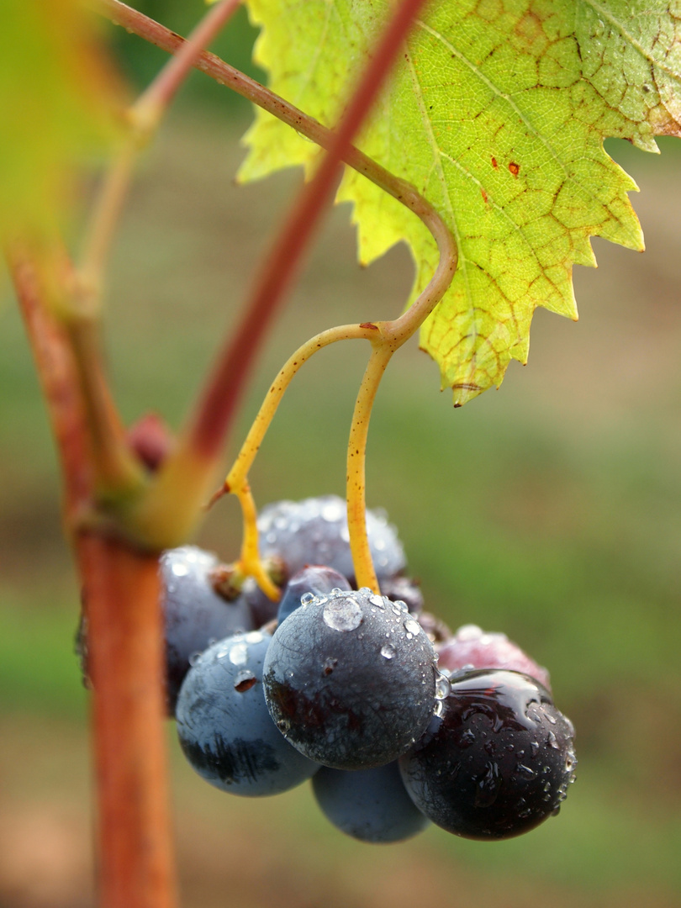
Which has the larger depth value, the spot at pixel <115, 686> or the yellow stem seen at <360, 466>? the yellow stem seen at <360, 466>
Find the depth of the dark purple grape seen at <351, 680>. 112 mm
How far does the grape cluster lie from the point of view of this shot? 112 mm
